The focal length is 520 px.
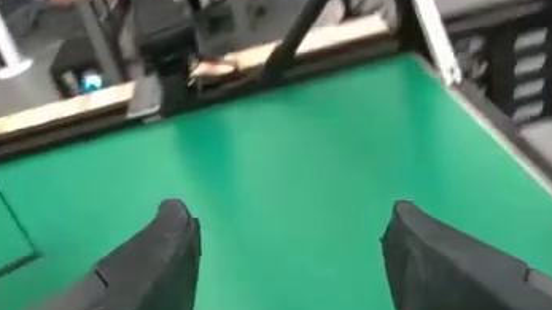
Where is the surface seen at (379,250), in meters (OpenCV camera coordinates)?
(0.093, 0.087, 0.479)

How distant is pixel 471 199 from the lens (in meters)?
0.51

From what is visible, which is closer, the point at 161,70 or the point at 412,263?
the point at 412,263

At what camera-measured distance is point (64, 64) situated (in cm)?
221.4

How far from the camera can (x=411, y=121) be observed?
0.64 metres

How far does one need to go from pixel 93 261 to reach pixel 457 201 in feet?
1.25

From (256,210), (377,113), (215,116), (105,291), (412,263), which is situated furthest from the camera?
(215,116)

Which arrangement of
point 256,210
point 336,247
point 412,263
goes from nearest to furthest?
point 412,263, point 336,247, point 256,210

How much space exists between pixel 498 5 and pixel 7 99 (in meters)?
3.19

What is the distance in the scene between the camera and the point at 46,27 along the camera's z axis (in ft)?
13.40

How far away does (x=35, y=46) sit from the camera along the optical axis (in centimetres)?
389.9

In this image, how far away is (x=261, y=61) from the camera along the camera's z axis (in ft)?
2.70

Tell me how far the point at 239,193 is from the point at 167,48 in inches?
10.34

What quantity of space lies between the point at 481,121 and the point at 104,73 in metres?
1.88

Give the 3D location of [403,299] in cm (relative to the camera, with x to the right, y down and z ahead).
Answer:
(2.3, 2.6, 9.7)

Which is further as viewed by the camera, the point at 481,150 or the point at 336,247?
the point at 481,150

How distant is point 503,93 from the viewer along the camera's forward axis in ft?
2.75

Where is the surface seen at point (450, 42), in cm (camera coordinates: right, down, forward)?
(25.6, -16.7, 77.3)

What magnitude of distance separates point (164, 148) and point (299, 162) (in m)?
0.21

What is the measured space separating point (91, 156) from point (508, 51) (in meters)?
0.64

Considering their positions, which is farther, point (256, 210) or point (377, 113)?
point (377, 113)

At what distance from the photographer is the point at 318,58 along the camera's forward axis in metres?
0.79

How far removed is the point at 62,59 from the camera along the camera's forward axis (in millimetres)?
2267
